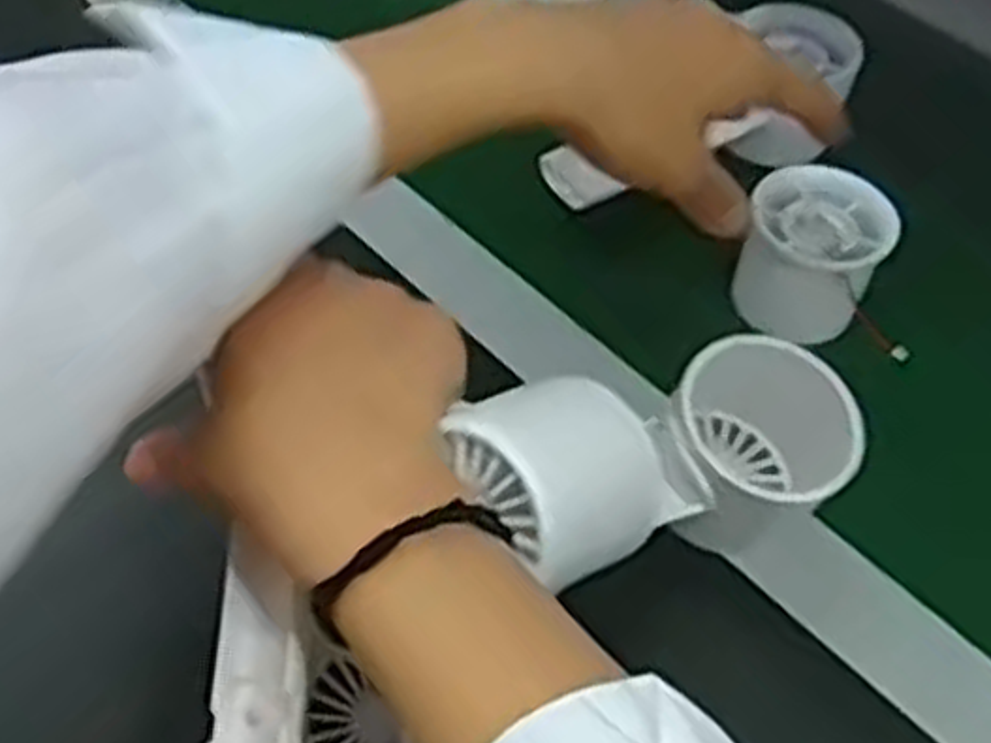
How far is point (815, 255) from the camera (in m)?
0.52
